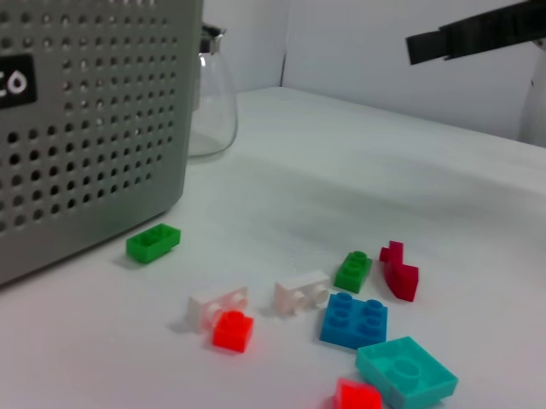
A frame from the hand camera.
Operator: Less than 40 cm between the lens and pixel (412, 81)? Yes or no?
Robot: No
